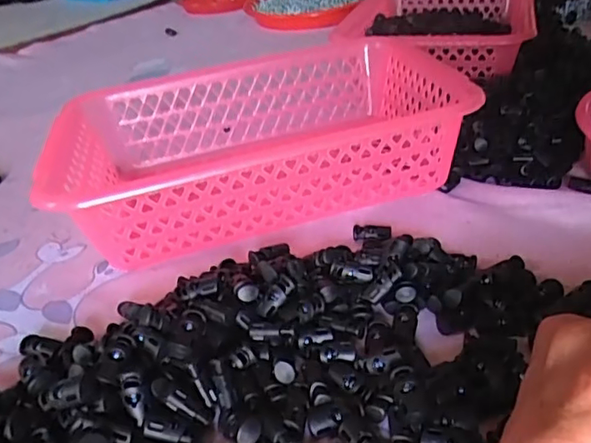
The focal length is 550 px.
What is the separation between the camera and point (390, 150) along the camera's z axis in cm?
37.4

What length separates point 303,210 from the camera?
397 millimetres

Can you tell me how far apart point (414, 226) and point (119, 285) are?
20.9 centimetres

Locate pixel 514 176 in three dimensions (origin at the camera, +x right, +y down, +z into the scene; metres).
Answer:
(0.172, -0.035, 0.425)

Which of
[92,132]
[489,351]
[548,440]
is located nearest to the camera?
[548,440]

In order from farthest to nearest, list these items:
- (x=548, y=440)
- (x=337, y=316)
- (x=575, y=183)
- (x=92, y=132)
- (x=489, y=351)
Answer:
1. (x=92, y=132)
2. (x=575, y=183)
3. (x=337, y=316)
4. (x=489, y=351)
5. (x=548, y=440)

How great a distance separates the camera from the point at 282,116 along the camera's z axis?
526 millimetres

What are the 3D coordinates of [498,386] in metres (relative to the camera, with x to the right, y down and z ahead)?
(0.100, 0.081, 0.267)

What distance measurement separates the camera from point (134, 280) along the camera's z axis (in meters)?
0.388

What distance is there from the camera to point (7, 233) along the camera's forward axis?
0.454 metres

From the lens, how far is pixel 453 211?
1.337 feet

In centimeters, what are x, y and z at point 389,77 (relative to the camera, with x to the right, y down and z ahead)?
(8.7, -13.4, 50.9)

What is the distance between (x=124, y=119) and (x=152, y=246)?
0.173 meters

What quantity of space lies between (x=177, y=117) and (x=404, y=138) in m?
0.234

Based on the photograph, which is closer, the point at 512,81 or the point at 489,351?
the point at 489,351

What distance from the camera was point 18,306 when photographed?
1.230 ft

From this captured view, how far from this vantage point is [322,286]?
330 millimetres

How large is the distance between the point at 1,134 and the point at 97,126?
21.2 centimetres

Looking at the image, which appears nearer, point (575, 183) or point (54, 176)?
point (54, 176)

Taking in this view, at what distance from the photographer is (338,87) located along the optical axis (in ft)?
1.733

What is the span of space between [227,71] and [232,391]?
0.320m

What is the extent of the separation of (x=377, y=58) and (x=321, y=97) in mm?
65

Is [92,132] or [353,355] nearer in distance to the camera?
[353,355]
